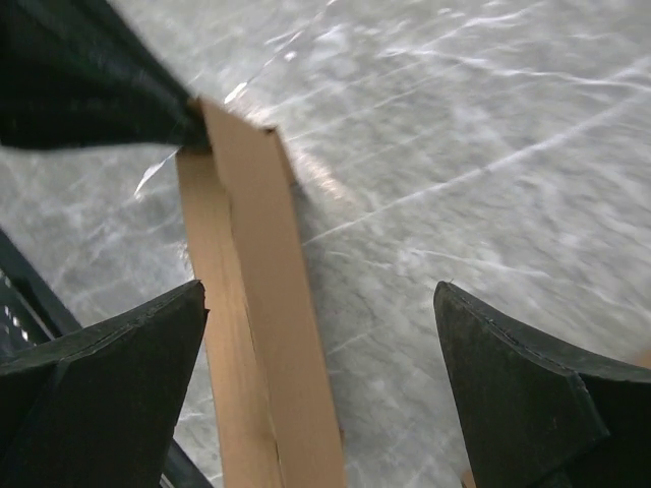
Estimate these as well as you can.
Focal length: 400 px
**What's the camera depth reading for point (131, 333)? [centimeters] Tell me briefly.**
The depth is 9.5 centimeters.

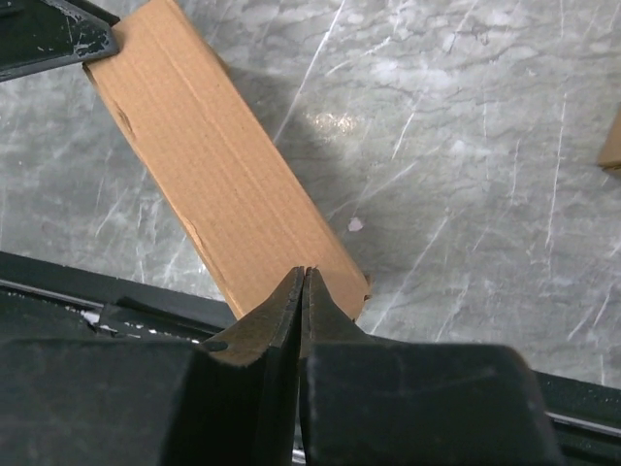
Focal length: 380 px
**What's the camera depth reading for point (85, 218)? [centimeters] Tell me briefly.**
The depth is 31.3 centimeters.

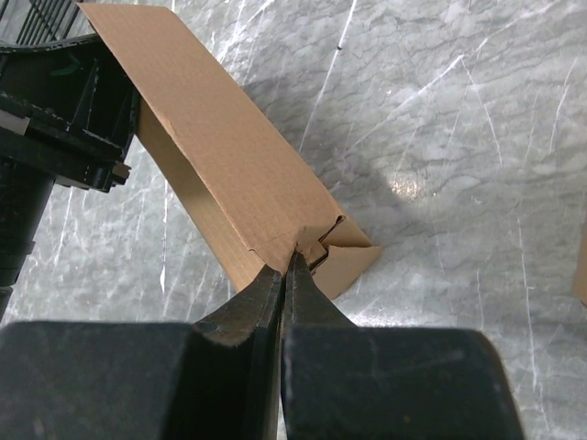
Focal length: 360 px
**What's the camera depth reading for point (337, 249)? [centimeters] Tell me briefly.**
The depth is 16.8 centimeters.

